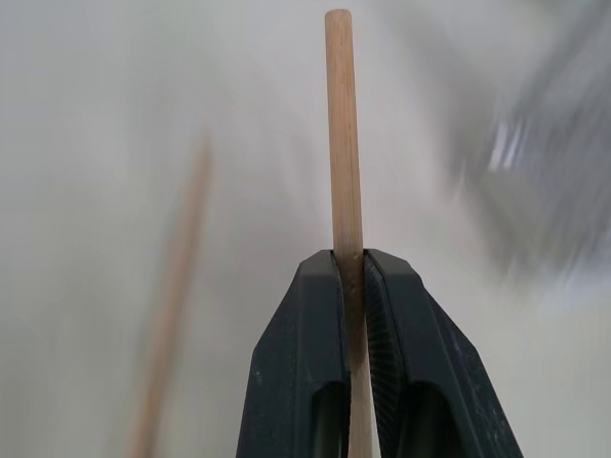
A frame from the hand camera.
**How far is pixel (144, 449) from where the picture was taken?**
I'd estimate 13.0 centimeters.

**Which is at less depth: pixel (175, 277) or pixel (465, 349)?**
That's pixel (465, 349).

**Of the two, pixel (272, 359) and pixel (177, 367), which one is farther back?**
I'd go with pixel (177, 367).

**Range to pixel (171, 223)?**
That's 17.7 centimeters.

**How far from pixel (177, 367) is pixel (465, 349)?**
The distance is about 11.1 centimeters.

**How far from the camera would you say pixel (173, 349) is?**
It's about 14.8 centimeters away.

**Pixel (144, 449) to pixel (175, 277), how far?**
roughly 6.2 centimeters

